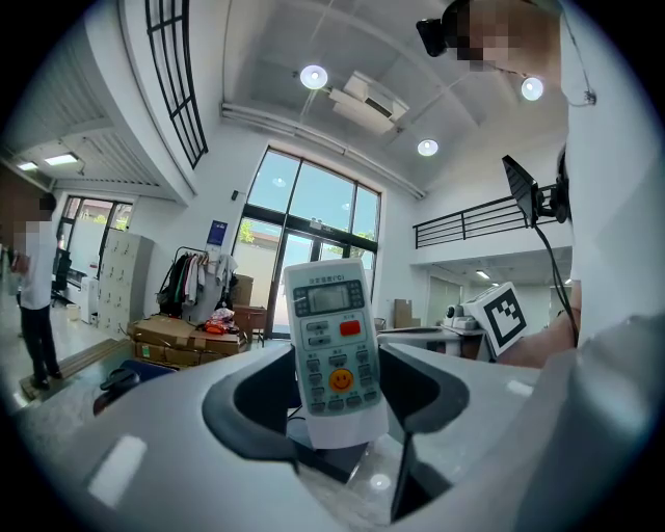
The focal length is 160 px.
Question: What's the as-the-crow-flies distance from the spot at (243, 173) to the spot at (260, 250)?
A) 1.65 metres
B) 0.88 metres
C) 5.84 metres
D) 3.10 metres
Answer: A) 1.65 metres

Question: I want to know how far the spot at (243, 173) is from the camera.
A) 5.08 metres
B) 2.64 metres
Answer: B) 2.64 metres

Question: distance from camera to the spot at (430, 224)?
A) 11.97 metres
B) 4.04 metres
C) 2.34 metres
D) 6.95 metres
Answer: B) 4.04 metres

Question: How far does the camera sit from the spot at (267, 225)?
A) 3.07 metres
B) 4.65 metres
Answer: A) 3.07 metres

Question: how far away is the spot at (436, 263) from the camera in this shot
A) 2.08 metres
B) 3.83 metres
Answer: B) 3.83 metres

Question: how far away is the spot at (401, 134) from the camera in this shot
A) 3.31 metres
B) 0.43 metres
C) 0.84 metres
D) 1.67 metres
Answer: A) 3.31 metres

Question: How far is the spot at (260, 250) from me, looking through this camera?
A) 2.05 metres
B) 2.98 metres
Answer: B) 2.98 metres

